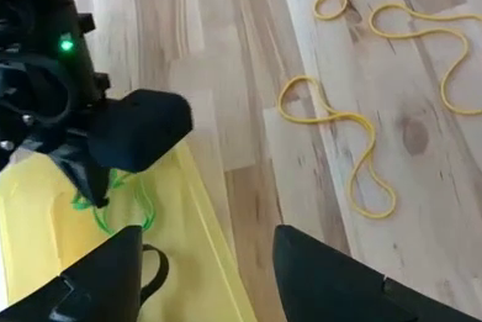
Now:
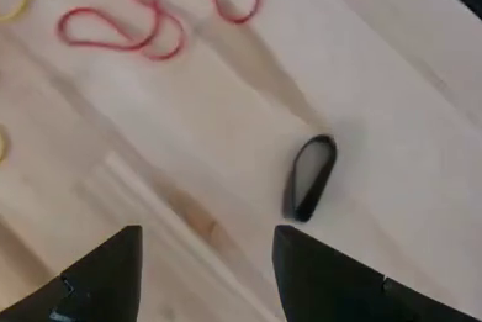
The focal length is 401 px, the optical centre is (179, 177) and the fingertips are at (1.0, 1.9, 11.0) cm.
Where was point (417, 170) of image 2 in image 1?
out of view
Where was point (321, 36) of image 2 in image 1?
out of view
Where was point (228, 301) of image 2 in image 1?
out of view
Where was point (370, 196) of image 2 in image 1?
out of view
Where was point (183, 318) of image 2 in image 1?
out of view
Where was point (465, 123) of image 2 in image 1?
out of view
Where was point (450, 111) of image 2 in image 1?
out of view
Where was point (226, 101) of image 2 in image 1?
out of view
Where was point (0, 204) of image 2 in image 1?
[361, 254]
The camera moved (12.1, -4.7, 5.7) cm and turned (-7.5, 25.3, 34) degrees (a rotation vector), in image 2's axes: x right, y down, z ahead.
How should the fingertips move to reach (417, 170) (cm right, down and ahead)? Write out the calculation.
Same point in image 1: out of view, so can't triangulate
Depth by eye ≈ 25.8 cm
Right of the camera ≈ 15.5 cm
Down from the camera ≈ -0.4 cm
From the fingertips = (right, down, depth) - fingertips = (15.5, -0.4, 25.8) - (1.0, 1.9, 11.0) = (14.5, -2.3, 14.8) cm
Would closing now pinch that exact spot? no
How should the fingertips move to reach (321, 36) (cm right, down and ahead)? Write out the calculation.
Same point in image 1: out of view, so can't triangulate
Depth by eye ≈ 26.2 cm
Right of the camera = (x - centre x) · depth / focal length = (321 - 179) · 26.2 / 401 = 9.3 cm
Down from the camera = (y - centre y) · depth / focal length = (36 - 177) · 26.2 / 401 = -9.2 cm
From the fingertips = (right, down, depth) - fingertips = (9.3, -9.2, 26.2) - (1.0, 1.9, 11.0) = (8.3, -11.1, 15.2) cm
Would closing now pinch that exact spot? no
